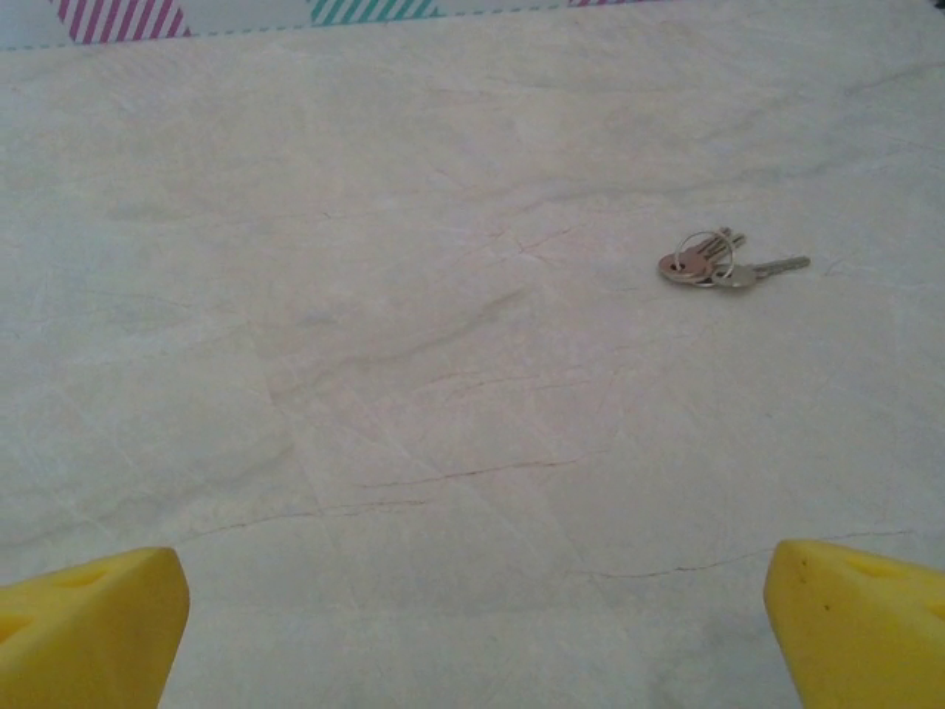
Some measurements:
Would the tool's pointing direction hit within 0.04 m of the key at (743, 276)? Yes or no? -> No
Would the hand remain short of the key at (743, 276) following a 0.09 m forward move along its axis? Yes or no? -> Yes
